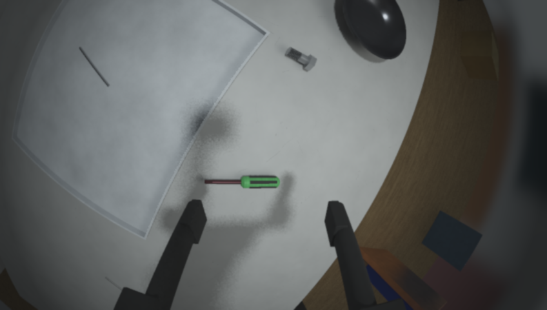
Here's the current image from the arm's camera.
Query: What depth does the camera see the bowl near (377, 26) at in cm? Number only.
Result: 25.0
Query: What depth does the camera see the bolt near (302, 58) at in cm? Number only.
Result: 22.2
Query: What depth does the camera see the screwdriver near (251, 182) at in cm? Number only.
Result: 24.3
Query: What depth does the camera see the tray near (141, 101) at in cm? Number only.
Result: 19.0
